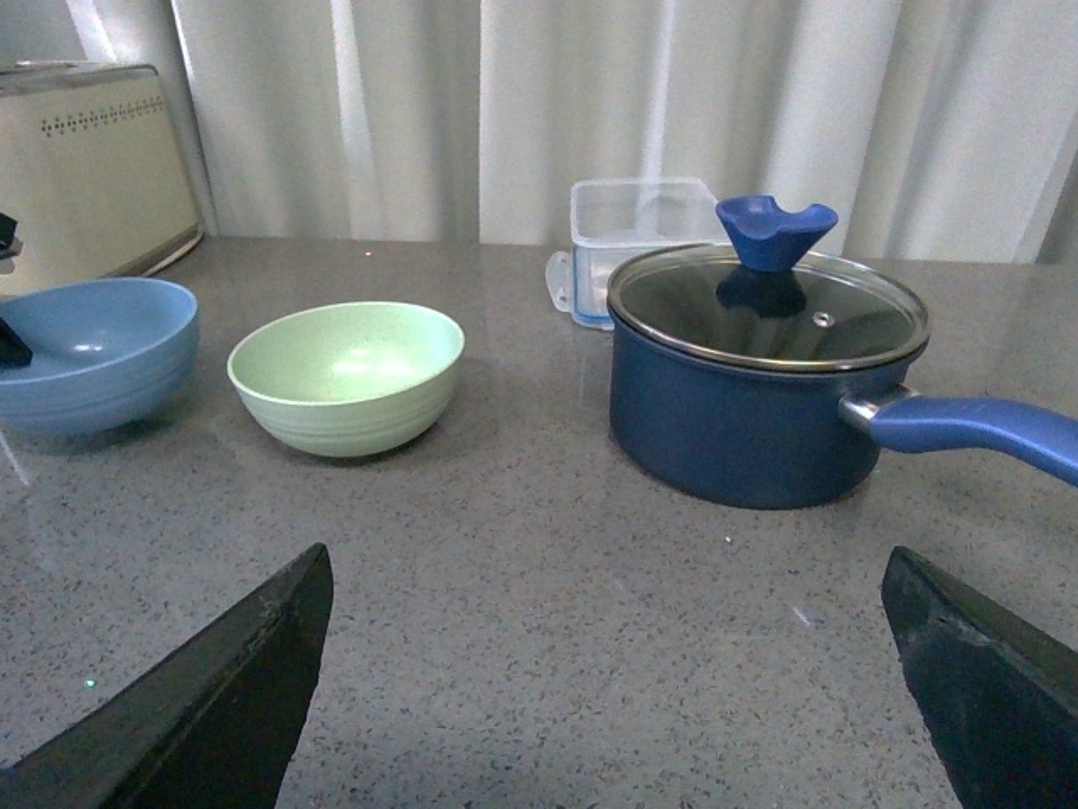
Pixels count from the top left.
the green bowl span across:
12.1 cm
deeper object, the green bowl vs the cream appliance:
the cream appliance
